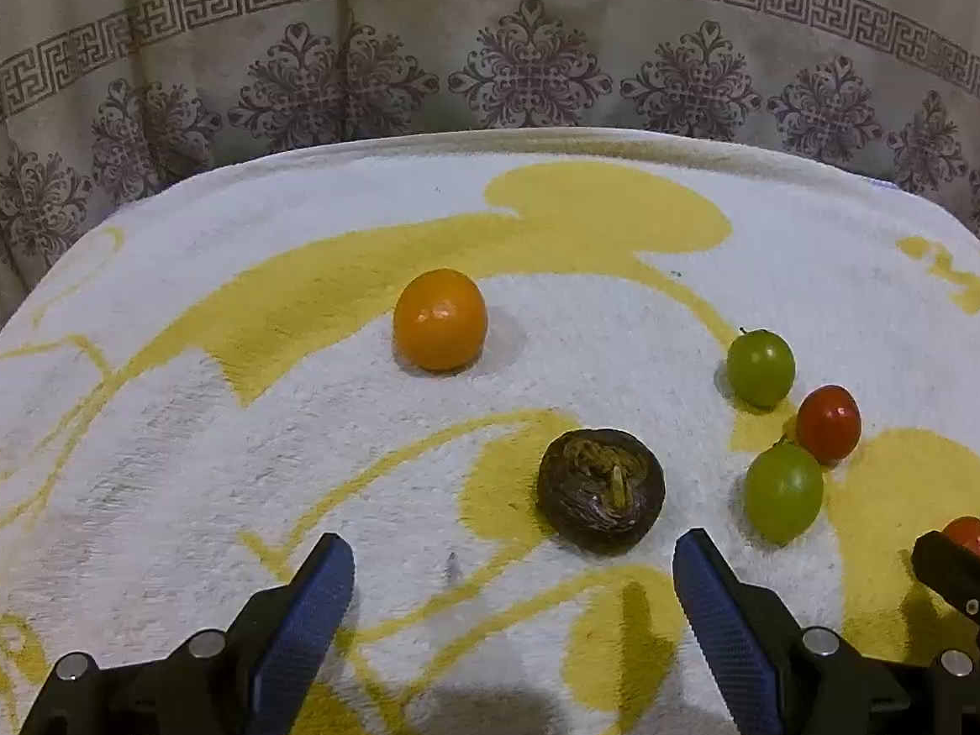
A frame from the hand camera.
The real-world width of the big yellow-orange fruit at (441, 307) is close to 36 millimeters.
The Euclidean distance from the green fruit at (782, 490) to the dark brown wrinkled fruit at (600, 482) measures 59 millimeters.
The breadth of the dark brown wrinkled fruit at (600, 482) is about 39 millimeters.
